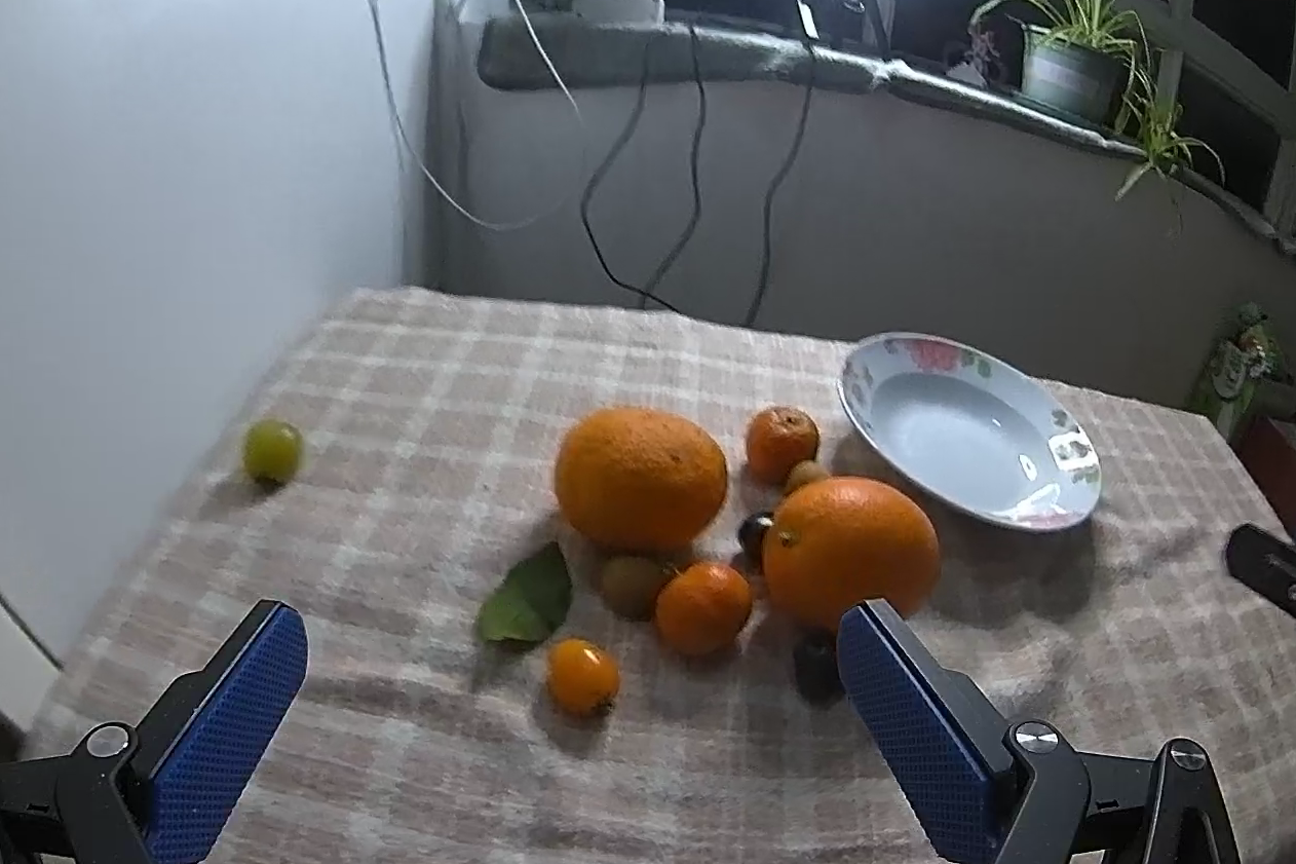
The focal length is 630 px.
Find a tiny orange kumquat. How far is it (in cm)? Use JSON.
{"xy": [582, 674], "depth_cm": 20.7}
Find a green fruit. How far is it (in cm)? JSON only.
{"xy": [273, 451], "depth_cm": 29.0}
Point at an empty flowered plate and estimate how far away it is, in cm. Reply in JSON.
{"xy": [882, 365], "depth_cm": 36.5}
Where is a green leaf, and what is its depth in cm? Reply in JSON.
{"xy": [529, 596], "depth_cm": 25.1}
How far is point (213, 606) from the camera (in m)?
0.234
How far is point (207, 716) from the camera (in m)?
0.070
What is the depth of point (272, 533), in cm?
27.1
